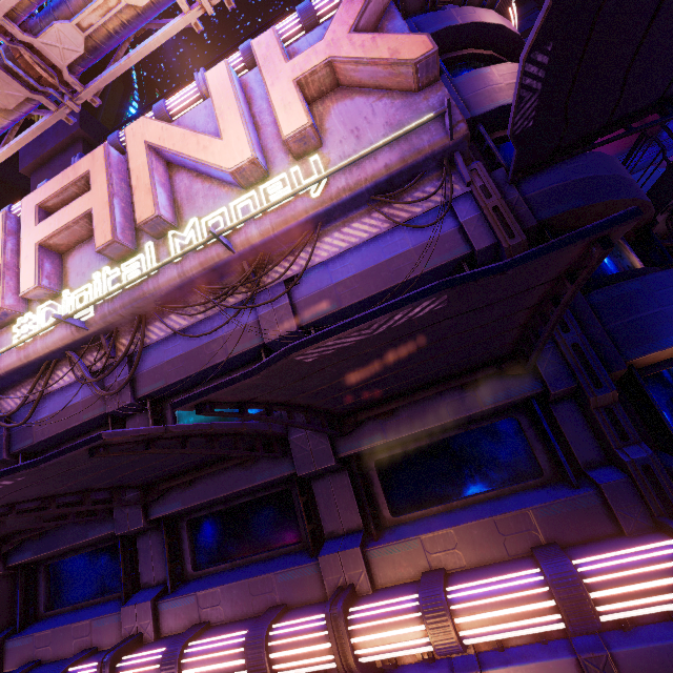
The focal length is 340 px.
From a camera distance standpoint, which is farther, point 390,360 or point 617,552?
point 617,552

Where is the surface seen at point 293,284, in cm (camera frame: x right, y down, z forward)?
(-94, -115, 744)

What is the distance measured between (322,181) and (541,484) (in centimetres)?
726

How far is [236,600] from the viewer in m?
6.88

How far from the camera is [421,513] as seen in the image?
6605 millimetres

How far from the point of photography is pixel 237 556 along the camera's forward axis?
25.6 ft

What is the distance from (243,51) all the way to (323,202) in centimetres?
601

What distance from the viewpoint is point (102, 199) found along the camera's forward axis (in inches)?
339

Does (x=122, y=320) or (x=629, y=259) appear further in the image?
(x=122, y=320)

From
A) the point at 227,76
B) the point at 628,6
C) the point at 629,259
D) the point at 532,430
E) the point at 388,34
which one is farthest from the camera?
the point at 227,76

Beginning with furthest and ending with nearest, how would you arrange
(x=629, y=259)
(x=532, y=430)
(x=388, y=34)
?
(x=629, y=259), (x=388, y=34), (x=532, y=430)

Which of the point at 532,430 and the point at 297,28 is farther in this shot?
the point at 297,28

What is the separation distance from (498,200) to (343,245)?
10.8 ft

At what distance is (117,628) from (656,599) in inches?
400

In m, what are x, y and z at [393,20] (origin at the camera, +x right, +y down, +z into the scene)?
(1.30, -7.16, 7.62)

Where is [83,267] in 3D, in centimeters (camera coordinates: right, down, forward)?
(-697, -190, 927)

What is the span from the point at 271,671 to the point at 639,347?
8163mm

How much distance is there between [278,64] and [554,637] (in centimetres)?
1206

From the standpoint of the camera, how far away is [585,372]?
5.53 m

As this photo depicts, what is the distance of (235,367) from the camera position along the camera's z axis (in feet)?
28.5

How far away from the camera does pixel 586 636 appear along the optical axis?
507cm

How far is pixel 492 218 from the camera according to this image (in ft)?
21.8

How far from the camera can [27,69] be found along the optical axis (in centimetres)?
950
